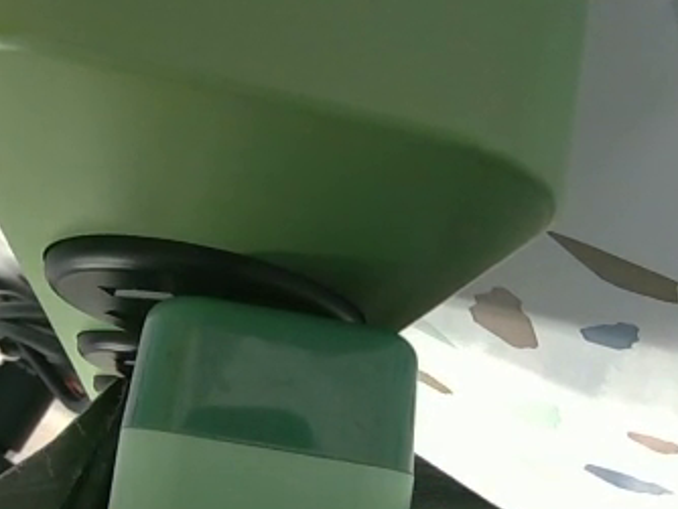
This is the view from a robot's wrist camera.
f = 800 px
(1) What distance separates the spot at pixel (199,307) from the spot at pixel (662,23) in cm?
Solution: 4.9 cm
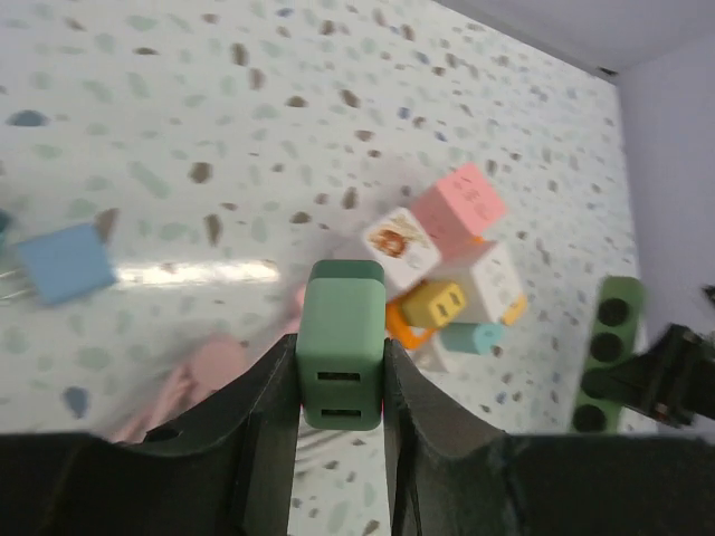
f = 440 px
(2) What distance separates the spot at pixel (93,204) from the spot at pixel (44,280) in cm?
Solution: 6.6 cm
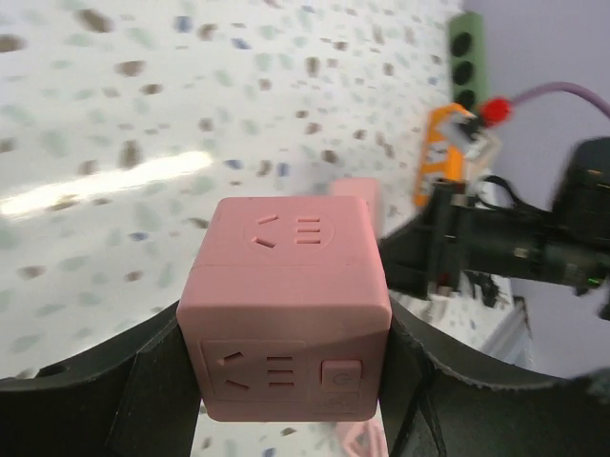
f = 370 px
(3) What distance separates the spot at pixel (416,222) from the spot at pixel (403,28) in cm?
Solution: 36.2 cm
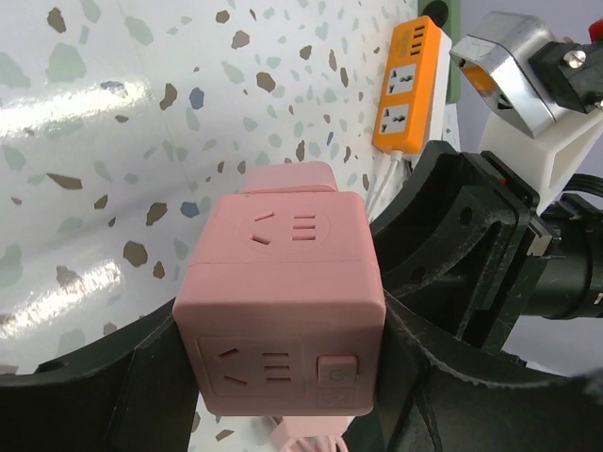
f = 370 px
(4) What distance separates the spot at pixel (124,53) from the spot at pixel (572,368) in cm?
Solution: 89.1 cm
